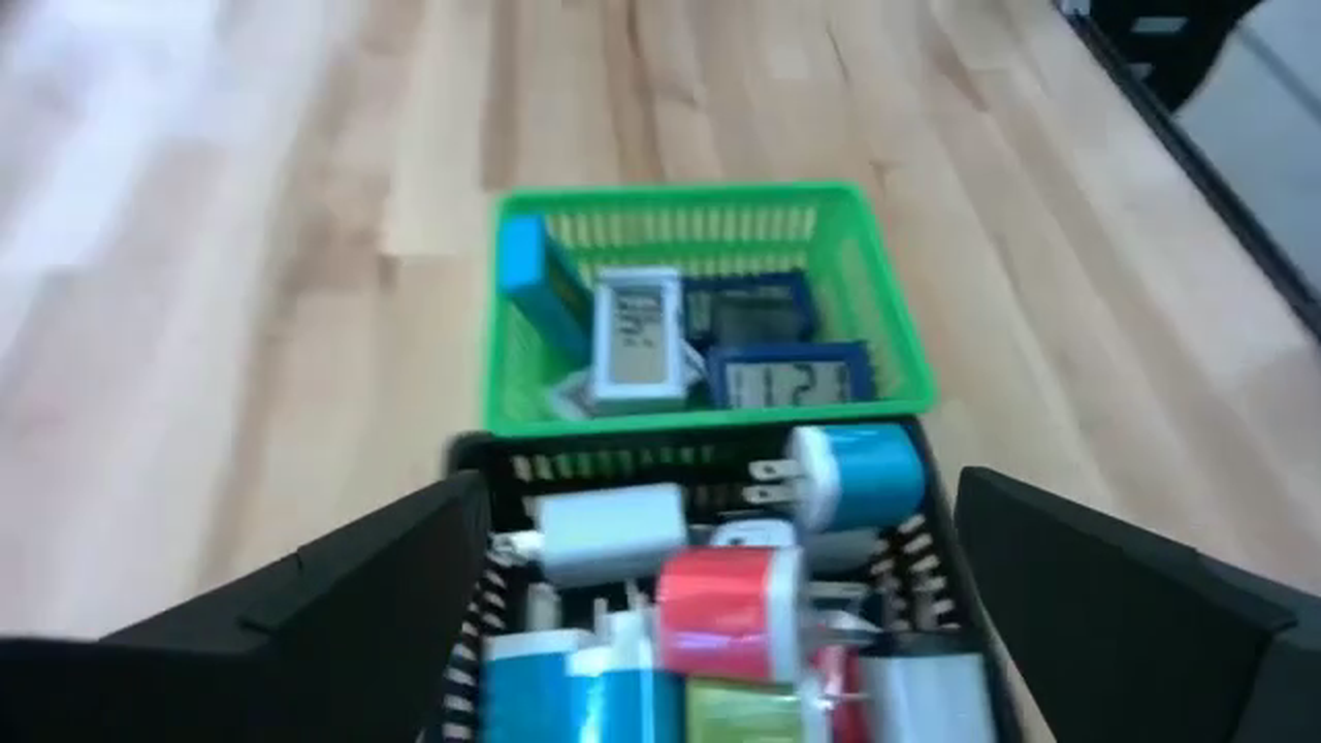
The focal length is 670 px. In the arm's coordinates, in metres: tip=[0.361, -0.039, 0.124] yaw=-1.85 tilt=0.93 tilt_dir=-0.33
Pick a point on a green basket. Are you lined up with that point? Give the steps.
Green basket: pixel (723, 230)
Where the gripper would land, going straight down: (690, 604)
Offset right in the image ≈ 0.021 m
Offset up in the image ≈ 0.167 m
Image right, in the arm's axes = (cos(yaw), sin(yaw)) = (cos(-1.85), sin(-1.85)) = (-0.276, -0.961)
Image up, in the arm's axes = (-sin(yaw), cos(yaw)) = (0.961, -0.276)
Move = offset right · image right + offset up · image up = 0.021 · (-0.276, -0.961) + 0.167 · (0.961, -0.276) = (0.155, -0.066) m
Goal = tip + move = (0.361, -0.039) + (0.155, -0.066) = (0.516, -0.105) m
Length of the move = √(0.155² + (-0.066)²) = 0.168 m
Lined up (within 0.02 m)? 0.168 ≥ 0.02, so no
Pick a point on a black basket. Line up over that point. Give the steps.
Black basket: pixel (533, 467)
Where the gripper would land, going straight down: (690, 604)
Offset right in the image ≈ -0.048 m
Offset up in the image ≈ 0.052 m
Image right, in the arm's axes = (cos(yaw), sin(yaw)) = (cos(-1.85), sin(-1.85)) = (-0.276, -0.961)
Image up, in the arm's axes = (-sin(yaw), cos(yaw)) = (0.961, -0.276)
Move = offset right · image right + offset up · image up = -0.048 · (-0.276, -0.961) + 0.052 · (0.961, -0.276) = (0.063, 0.032) m
Goal = tip + move = (0.361, -0.039) + (0.063, 0.032) = (0.424, -0.007) m
Length of the move = √(0.063² + 0.032²) = 0.071 m
Lined up to begin with (within 0.02 m)? 0.071 ≥ 0.02, so no
